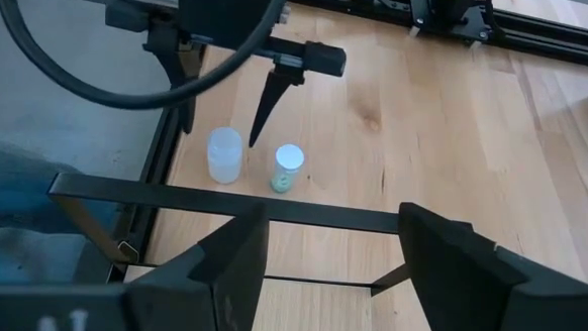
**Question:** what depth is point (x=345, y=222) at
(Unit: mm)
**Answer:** I'd say 152 millimetres.

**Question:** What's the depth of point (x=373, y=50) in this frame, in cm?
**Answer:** It's roughly 48.7 centimetres from the lens.

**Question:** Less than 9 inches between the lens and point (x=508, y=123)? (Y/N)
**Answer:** N.

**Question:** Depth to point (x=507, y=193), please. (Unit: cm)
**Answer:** About 40.4 centimetres from the camera.

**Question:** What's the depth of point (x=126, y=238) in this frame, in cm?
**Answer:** Roughly 29.1 centimetres.

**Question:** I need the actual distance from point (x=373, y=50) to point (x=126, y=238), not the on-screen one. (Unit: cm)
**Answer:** They're about 40.7 centimetres apart.

